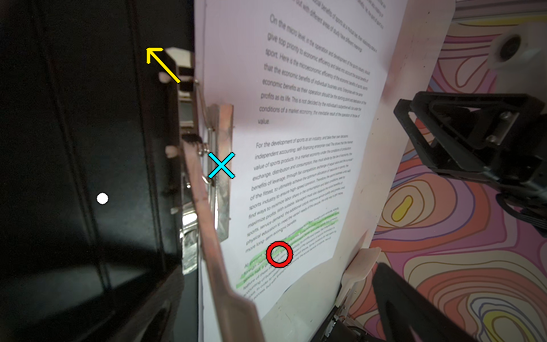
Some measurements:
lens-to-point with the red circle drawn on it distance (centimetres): 17.7
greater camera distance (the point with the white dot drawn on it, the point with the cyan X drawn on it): point with the cyan X drawn on it
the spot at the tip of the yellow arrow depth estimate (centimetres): 6.3
